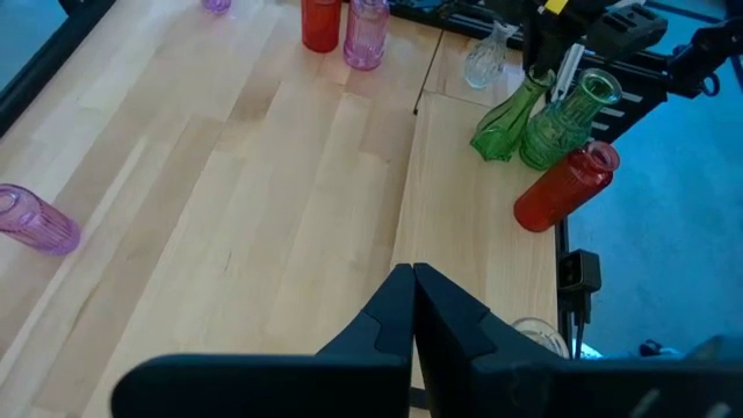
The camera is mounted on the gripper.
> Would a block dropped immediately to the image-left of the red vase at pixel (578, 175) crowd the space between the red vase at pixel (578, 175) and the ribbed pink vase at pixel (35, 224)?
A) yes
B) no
A
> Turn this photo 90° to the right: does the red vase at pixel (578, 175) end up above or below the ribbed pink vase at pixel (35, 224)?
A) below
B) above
A
